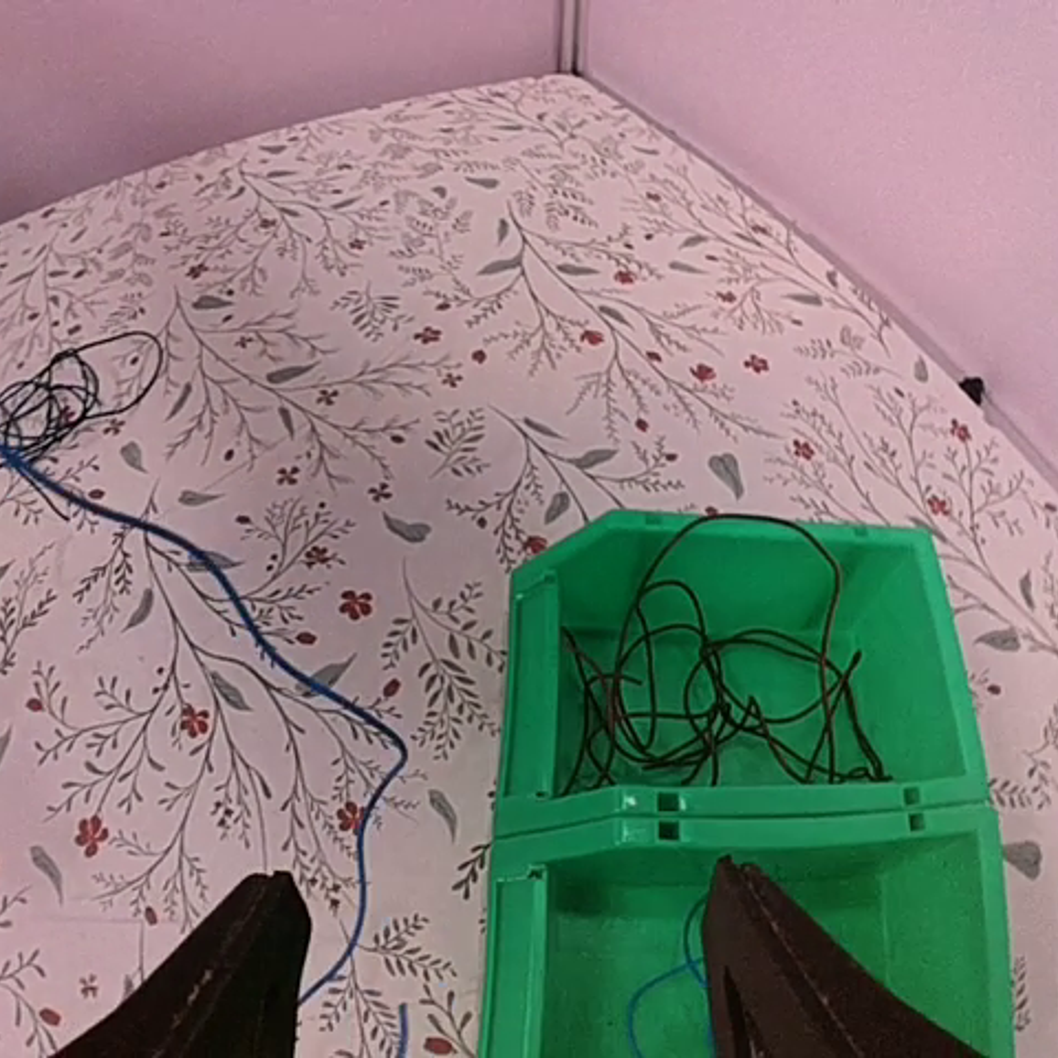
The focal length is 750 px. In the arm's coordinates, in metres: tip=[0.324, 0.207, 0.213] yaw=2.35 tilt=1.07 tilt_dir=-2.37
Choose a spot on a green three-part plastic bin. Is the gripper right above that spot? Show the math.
Green three-part plastic bin: at (622, 849)
Spot straight below the gripper: (496, 964)
Gap right in the image ≈ 0.041 m
Gap up in the image ≈ 0.033 m
Image right, in the arm's axes = (cos(yaw), sin(yaw)) = (cos(2.35), sin(2.35)) = (-0.703, 0.711)
Image up, in the arm's axes = (-sin(yaw), cos(yaw)) = (-0.711, -0.703)
Move = gap right × image right + gap up × image up = 0.041 × (-0.703, 0.711) + 0.033 × (-0.711, -0.703) = (-0.052, 0.006) m
Target = tip + move = (0.324, 0.207) + (-0.052, 0.006) = (0.272, 0.213) m
Length of the move = √((-0.052)² + 0.006²) = 0.052 m
Lined up (within 0.02 m)? 0.052 ≥ 0.02, so no
